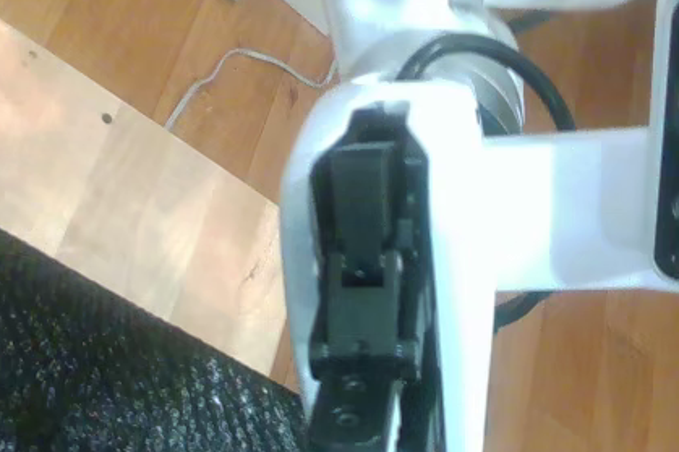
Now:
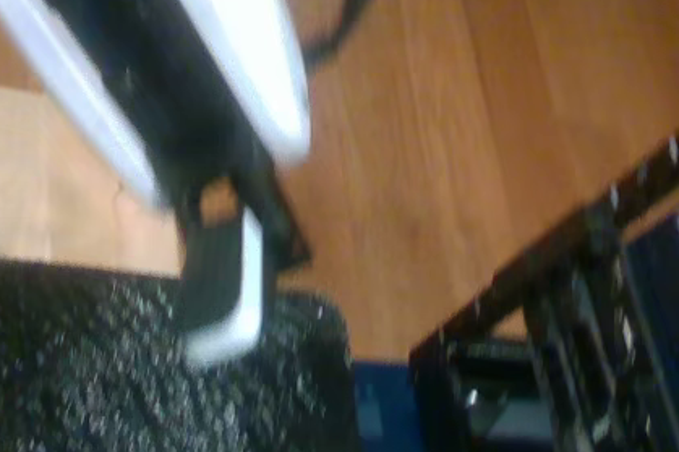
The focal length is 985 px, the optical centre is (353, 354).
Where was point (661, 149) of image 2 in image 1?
out of view
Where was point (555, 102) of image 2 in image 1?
[608, 309]
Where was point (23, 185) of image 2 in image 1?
[173, 240]
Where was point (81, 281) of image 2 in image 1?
[207, 363]
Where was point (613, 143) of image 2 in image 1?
[645, 367]
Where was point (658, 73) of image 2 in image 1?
out of view
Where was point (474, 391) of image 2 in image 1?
out of view
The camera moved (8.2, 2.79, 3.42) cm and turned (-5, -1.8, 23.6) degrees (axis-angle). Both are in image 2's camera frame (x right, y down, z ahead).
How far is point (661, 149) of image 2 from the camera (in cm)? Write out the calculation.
In image 1: out of view, so can't triangulate
Depth ≈ 50.8 cm
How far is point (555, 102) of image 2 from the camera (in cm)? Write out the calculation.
In image 1: (608, 309)
Lens distortion: small
With the camera's turn undone = (608, 309) rotated by (5, 1.8, -23.6) degrees = (586, 117)
Parallax in x = 586 - 555 = 31 px
Pixels from centre = 586 - 353 = 233 px
Depth = (focal length × move right - pixels from centre × move ahead) / parallax = (985 × 8.2 - 233 × 3.42) / 31 = (8077 - 796.86) / 31 = 7280.14 / 31 = 234.8 cm
